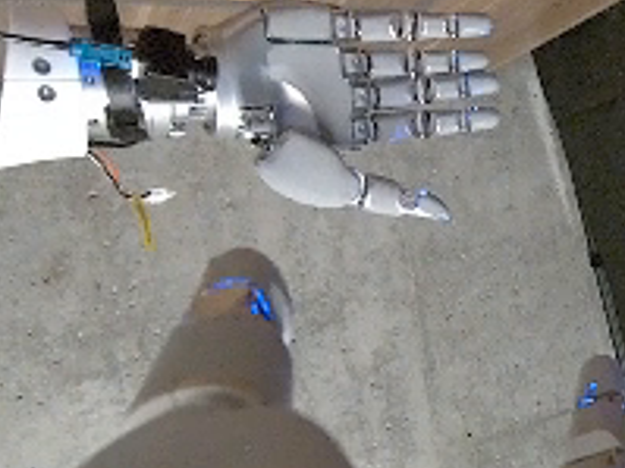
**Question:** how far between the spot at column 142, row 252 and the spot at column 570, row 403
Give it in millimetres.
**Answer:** 673 millimetres

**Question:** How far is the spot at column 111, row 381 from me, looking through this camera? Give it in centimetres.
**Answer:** 86.1 centimetres

